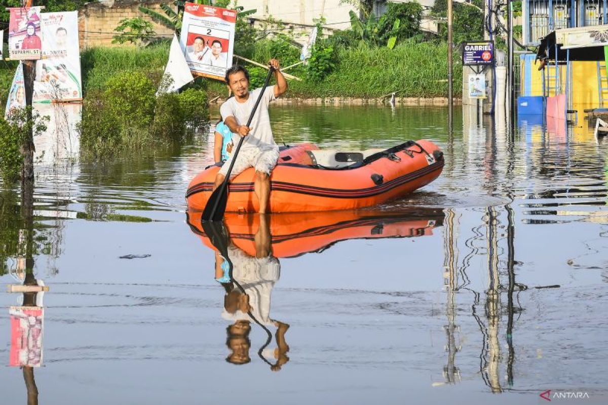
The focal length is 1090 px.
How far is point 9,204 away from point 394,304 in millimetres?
6718

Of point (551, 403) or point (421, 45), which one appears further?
point (421, 45)

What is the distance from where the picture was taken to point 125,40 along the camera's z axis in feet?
166

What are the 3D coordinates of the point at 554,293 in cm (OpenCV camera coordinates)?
(169, 61, 731)

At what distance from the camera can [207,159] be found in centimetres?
1925

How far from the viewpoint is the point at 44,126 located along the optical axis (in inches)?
562

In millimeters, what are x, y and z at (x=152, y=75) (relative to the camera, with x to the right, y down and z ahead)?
(-5331, -4491, 38281)

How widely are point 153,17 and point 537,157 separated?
3415cm

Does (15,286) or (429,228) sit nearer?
(15,286)

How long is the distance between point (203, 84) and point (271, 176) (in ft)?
119

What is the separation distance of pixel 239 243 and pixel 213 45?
32.2m

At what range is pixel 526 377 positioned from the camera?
17.4 ft

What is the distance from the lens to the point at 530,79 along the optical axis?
35656 mm

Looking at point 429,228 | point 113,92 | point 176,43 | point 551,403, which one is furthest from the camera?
point 176,43

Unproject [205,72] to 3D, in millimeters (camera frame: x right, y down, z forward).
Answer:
(-3763, -5008, 41688)

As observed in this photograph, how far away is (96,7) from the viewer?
5144 centimetres

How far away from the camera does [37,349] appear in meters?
5.97

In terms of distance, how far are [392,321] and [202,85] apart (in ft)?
135

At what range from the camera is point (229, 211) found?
11430 millimetres

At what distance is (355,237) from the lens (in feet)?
33.1

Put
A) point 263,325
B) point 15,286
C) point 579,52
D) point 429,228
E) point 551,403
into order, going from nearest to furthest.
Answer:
point 551,403, point 263,325, point 15,286, point 429,228, point 579,52

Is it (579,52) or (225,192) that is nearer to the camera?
(225,192)

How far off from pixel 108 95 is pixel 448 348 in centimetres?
1590
